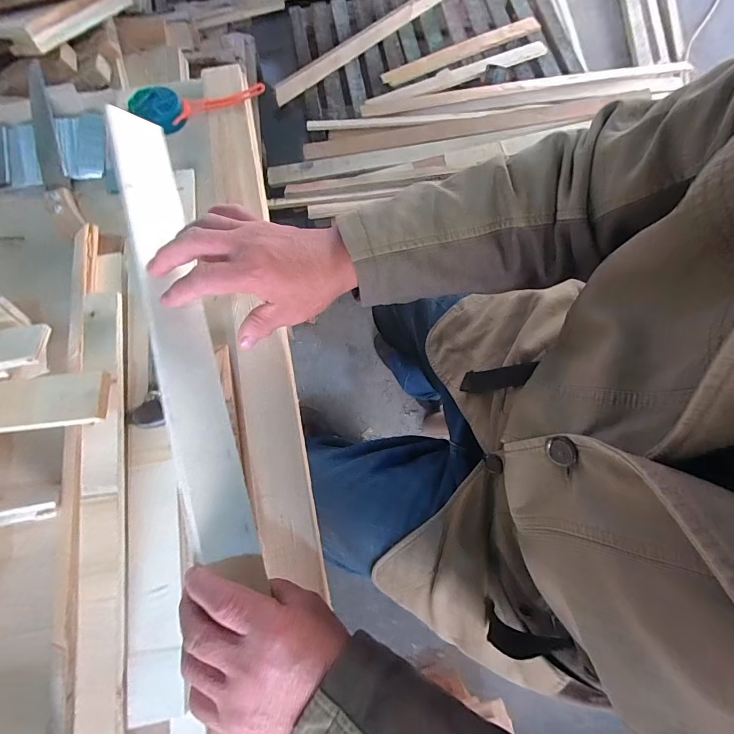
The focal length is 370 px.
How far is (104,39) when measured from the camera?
87.7 cm

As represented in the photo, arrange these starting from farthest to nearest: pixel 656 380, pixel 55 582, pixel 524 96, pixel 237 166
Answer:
1. pixel 524 96
2. pixel 237 166
3. pixel 55 582
4. pixel 656 380

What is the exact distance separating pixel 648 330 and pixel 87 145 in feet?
2.415

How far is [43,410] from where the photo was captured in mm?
341

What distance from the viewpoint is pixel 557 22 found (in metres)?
1.272

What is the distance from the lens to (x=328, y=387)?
1060mm

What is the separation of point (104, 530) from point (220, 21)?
4.920ft

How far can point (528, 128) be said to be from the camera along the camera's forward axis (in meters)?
1.102

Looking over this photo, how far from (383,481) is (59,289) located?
0.512 metres

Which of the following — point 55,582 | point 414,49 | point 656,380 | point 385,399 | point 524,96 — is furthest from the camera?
point 414,49

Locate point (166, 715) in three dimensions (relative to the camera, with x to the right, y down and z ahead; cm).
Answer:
(-18.4, 32.0, 34.0)

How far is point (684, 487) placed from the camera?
16.8cm

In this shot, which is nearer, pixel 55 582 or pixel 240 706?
pixel 240 706

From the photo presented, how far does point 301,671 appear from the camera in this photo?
25.8 cm

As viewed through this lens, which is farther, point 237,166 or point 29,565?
point 237,166

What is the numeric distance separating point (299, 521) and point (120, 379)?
246 mm

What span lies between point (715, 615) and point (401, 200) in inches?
12.68

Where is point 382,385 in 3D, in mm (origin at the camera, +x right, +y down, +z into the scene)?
(44, 53, 1066)

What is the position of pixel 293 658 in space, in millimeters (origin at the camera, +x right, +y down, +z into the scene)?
(-51, 201, 254)

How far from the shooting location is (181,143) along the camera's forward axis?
540 mm

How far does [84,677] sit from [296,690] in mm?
227

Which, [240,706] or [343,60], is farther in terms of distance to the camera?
[343,60]

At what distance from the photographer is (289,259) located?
308 millimetres
